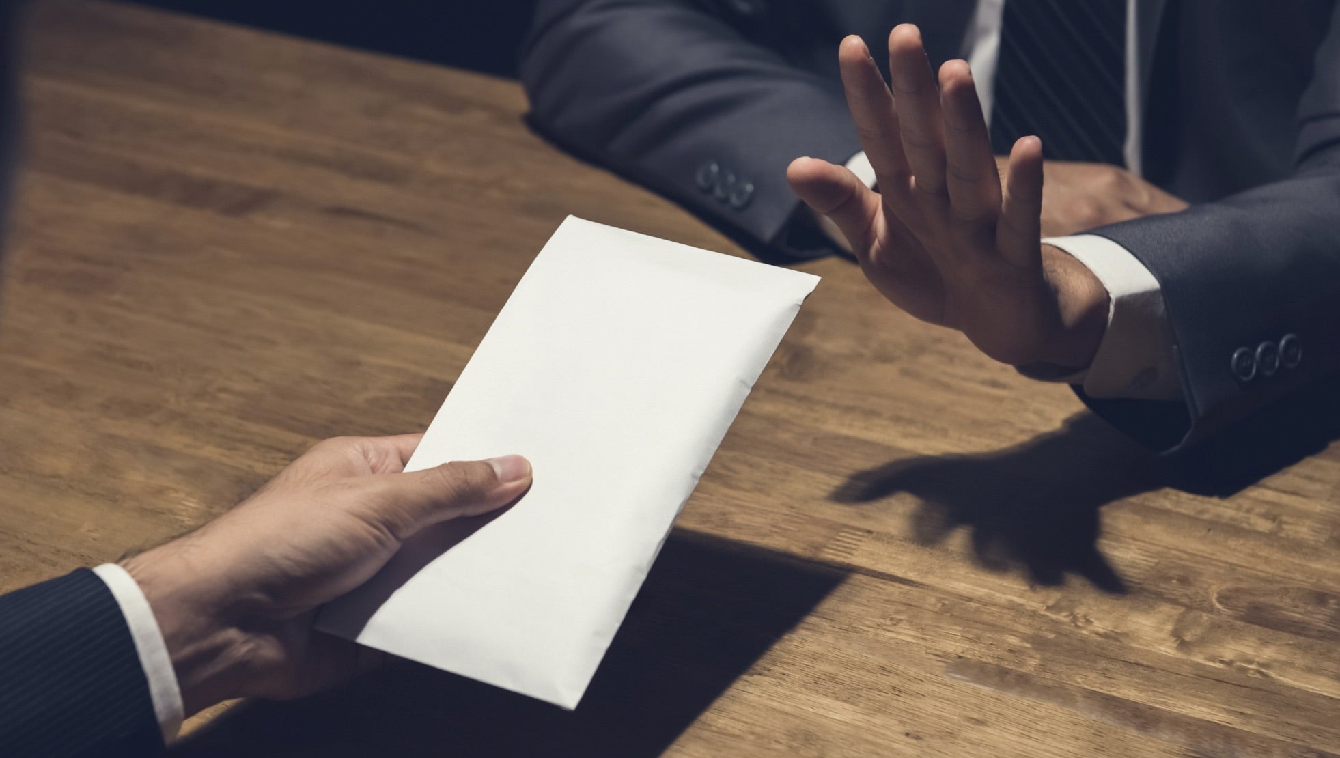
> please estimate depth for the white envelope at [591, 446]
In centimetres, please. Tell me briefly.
I'd estimate 67.6 centimetres.
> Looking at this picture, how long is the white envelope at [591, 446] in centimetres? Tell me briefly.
around 20.3 centimetres
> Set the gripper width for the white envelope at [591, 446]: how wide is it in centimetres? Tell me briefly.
I'd say 10.5 centimetres.
